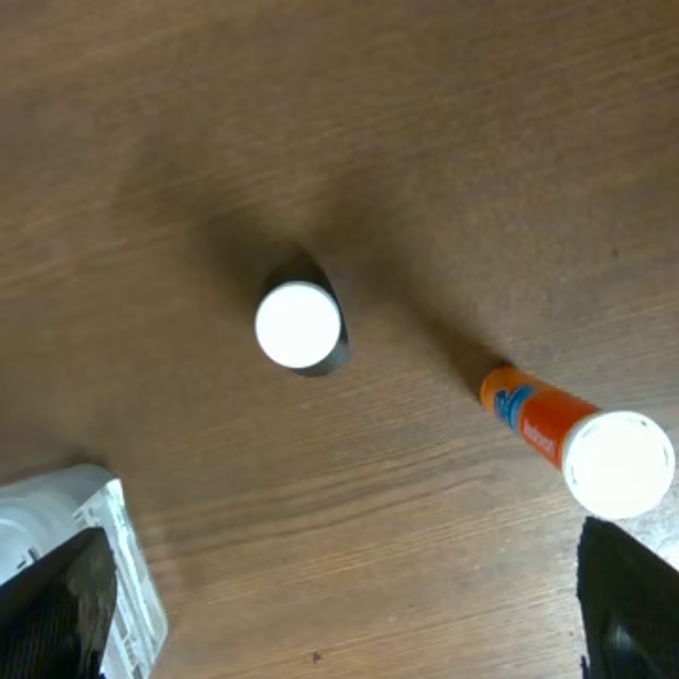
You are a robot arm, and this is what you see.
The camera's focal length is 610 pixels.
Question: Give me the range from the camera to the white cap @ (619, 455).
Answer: 0.193 m.

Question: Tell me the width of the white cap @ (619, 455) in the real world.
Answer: 0.035 m.

